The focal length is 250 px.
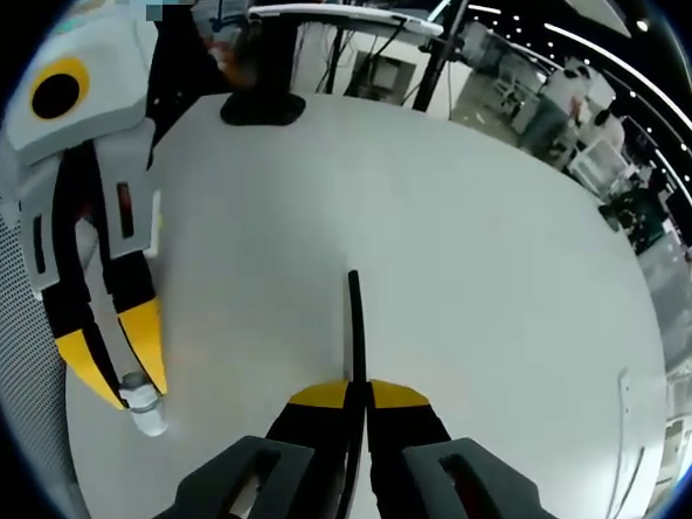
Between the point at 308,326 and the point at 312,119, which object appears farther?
the point at 312,119

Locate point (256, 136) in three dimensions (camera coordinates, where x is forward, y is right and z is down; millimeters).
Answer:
(222, -93, -128)

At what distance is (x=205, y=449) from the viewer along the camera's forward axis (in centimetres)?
8.5

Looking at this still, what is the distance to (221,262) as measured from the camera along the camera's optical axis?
5.71 inches

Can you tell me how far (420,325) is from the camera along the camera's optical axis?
0.147 meters

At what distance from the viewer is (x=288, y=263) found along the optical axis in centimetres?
15.4

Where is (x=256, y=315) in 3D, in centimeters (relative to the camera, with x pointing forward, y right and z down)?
(13.3, -5.1, 3.2)

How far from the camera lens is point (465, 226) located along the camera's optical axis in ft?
0.675

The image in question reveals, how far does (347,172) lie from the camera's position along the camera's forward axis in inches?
8.32

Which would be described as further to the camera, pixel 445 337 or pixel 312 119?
pixel 312 119

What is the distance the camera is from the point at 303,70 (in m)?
1.190

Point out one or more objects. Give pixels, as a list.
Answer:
- black cable (358,323)

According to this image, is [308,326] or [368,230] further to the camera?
[368,230]

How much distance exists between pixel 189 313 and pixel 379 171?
195 mm

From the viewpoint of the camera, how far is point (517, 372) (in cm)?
13.8

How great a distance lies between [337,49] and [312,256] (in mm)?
1316

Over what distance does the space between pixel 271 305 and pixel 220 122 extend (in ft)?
0.770

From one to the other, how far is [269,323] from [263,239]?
58 mm
